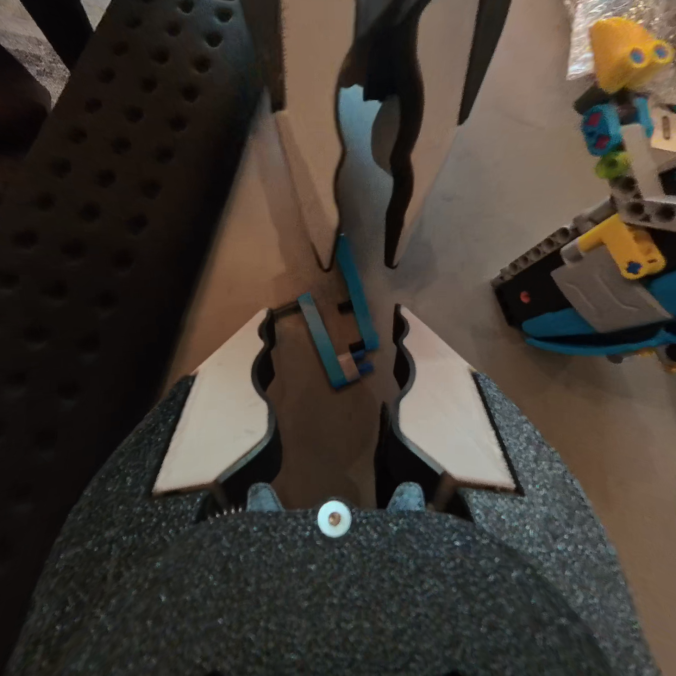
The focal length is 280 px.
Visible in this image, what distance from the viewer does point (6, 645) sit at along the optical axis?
0.108 metres

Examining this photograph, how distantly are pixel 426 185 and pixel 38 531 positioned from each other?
8.66 inches

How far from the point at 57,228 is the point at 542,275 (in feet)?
0.797

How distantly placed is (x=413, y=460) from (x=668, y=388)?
0.206 m

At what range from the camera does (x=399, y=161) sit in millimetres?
125

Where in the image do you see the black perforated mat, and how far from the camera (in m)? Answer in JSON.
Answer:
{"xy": [110, 183], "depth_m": 0.149}

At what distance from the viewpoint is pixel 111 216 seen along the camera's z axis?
146mm

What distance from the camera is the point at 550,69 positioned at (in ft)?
0.707

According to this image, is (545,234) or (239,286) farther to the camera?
(545,234)

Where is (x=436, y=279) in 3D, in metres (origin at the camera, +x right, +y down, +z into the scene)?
(0.060, -0.036, 0.174)

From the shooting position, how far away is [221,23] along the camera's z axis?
6.84 inches

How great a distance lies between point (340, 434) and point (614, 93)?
16.7 cm

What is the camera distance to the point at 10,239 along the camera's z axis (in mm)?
139

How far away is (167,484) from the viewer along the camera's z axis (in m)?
0.061

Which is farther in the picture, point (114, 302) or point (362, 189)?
point (362, 189)

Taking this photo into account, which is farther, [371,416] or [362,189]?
[362,189]

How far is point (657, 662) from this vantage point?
14.0 cm

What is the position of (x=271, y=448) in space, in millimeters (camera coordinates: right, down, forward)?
(-17, 28, 72)
